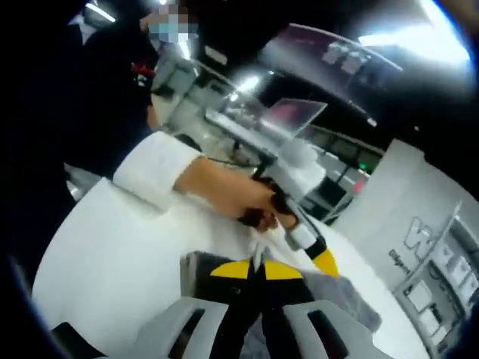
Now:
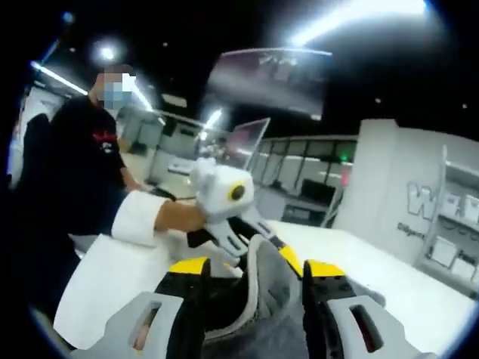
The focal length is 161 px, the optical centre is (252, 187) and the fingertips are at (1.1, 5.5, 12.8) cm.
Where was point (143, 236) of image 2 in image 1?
[155, 193]
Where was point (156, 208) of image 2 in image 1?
[184, 161]
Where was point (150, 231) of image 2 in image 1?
[167, 189]
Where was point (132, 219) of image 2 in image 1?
[147, 167]
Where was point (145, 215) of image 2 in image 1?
[166, 166]
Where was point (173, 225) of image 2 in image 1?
[199, 190]
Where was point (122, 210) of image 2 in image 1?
[136, 152]
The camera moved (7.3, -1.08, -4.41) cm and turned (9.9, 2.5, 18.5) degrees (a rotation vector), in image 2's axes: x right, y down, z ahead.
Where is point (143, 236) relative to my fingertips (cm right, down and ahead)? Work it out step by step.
Match in image 1: (155, 193)
Lens distortion: too large to triangulate
Estimated depth ~ 21.4 cm
Right of the camera ~ -18.2 cm
Down from the camera ~ 8.3 cm
Offset = (right, down, depth) - fingertips = (-18.2, 8.3, 21.4) - (1.1, 5.5, 12.8) = (-19.3, 2.8, 8.6) cm
Between the fingers? no
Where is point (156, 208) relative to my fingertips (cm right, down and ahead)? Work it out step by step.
Match in image 1: (184, 161)
Lens distortion: too large to triangulate
Estimated depth ~ 24.5 cm
Right of the camera ~ -17.0 cm
Down from the camera ~ 3.7 cm
Offset = (right, down, depth) - fingertips = (-17.0, 3.7, 24.5) - (1.1, 5.5, 12.8) = (-18.1, -1.8, 11.7) cm
Between the fingers? no
